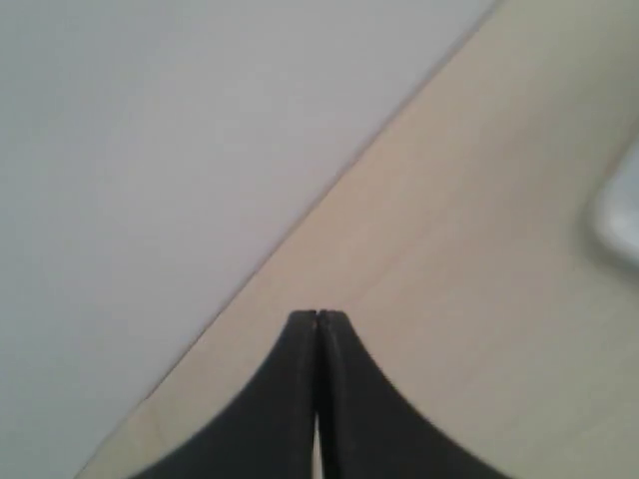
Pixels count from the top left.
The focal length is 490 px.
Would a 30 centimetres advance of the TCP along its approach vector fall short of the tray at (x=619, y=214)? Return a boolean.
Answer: False
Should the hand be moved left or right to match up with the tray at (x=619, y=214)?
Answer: Right.
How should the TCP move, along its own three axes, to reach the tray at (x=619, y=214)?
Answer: Right: 20.8 centimetres, then down: 4.7 centimetres, then forward: 22.3 centimetres.
